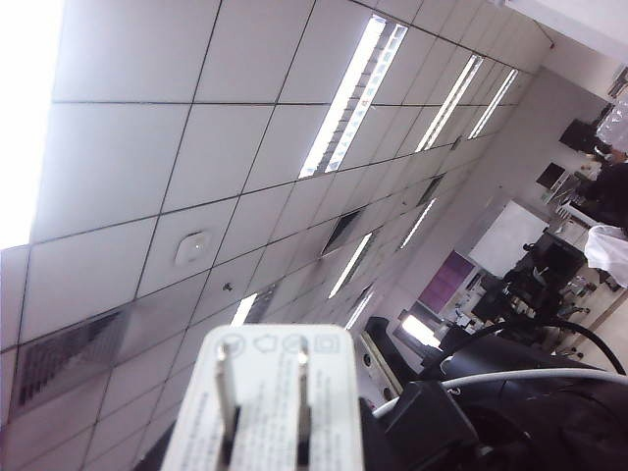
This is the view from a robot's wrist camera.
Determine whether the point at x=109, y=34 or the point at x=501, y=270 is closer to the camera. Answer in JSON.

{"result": "point at x=109, y=34"}

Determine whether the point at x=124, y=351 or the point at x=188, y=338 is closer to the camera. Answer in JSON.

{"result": "point at x=124, y=351"}

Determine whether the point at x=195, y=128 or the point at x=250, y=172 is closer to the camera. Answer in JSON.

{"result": "point at x=195, y=128"}

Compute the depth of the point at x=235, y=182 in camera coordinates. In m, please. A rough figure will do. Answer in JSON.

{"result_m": 2.5}

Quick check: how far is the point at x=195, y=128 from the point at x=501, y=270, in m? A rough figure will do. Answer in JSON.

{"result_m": 6.5}

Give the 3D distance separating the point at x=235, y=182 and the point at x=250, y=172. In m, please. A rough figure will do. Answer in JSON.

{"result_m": 0.1}

